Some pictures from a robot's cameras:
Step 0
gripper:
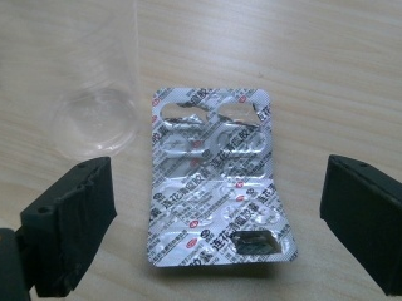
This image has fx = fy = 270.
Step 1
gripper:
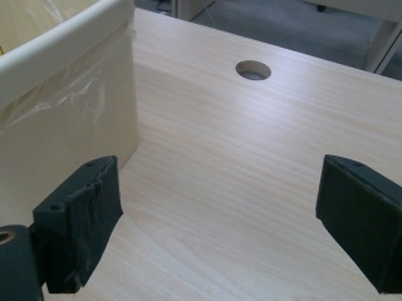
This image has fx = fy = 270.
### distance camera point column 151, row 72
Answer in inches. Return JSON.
{"result_in": 14}

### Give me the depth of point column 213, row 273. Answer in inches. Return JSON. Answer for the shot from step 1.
{"result_in": 8}

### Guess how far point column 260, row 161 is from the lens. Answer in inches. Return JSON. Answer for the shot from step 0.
{"result_in": 5}

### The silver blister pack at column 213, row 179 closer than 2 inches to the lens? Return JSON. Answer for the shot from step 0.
{"result": false}

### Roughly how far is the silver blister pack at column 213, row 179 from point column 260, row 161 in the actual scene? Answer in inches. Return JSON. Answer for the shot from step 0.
{"result_in": 1}

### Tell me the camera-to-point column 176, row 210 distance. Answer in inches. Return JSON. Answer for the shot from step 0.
{"result_in": 4}

